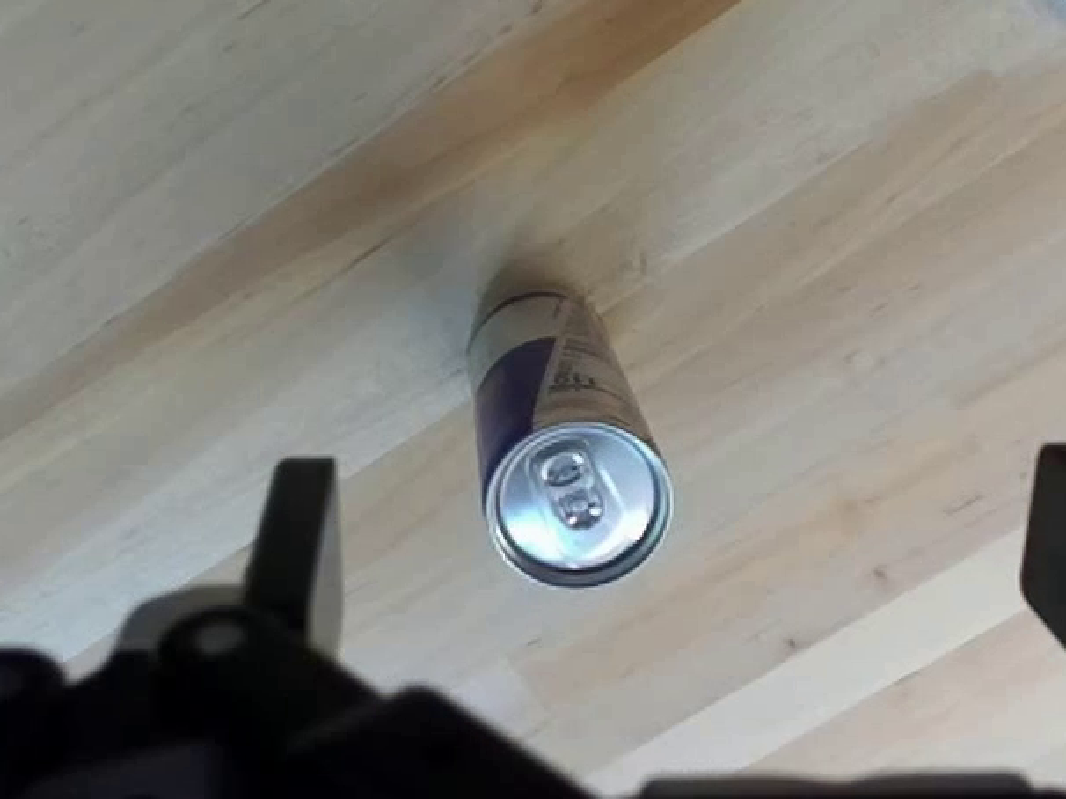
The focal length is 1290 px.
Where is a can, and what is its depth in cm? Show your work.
Pixel: (565, 451)
Edge pixels: (479, 446), (648, 430)
Size in pixels = √((648 - 479)² + (446 - 430)²) = 170 px
Actual size ≈ 4.7 cm
Depth = focal length · actual size / size in pixels = 1290 · 4.7 / 170 = 35.7 cm
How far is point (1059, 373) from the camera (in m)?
0.473
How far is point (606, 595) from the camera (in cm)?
50.2
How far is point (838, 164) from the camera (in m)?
0.448
